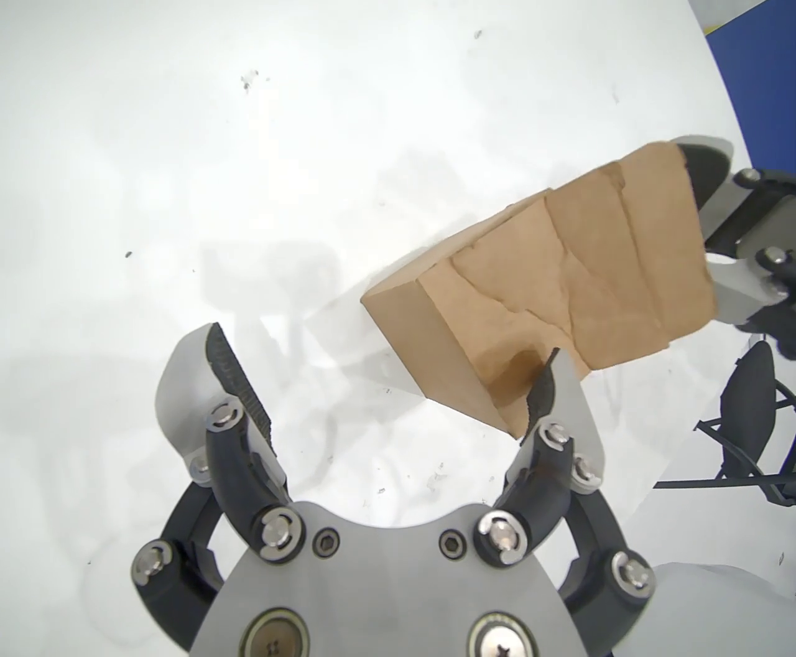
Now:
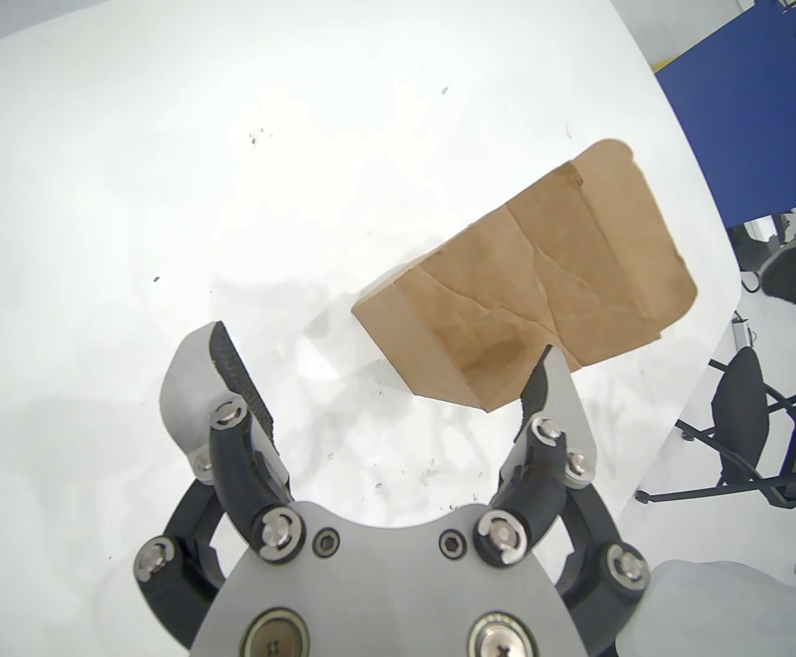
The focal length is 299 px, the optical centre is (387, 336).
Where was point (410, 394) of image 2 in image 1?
[421, 396]
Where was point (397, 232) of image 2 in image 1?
[416, 205]
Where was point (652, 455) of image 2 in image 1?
[668, 459]
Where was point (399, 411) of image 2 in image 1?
[408, 410]
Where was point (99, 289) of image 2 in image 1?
[67, 266]
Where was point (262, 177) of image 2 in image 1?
[258, 132]
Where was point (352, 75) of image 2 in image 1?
[370, 11]
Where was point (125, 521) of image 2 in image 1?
[106, 522]
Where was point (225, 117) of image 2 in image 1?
[215, 58]
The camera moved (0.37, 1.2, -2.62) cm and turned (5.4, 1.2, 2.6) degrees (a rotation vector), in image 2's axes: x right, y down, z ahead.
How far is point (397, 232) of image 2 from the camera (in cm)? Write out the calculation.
Same point in image 1: (416, 205)
Lens distortion: small
Without the rotation = (416, 205) rotated by (-5.4, -1.2, -2.6) degrees = (404, 237)
Disparity in x = 404 - 397 = 7 px, too small to triangulate
Depth by eye ≈ 22.9 cm
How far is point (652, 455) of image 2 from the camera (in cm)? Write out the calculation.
Same point in image 1: (668, 459)
Lens distortion: too large to triangulate
Depth by eye ≈ 32.4 cm
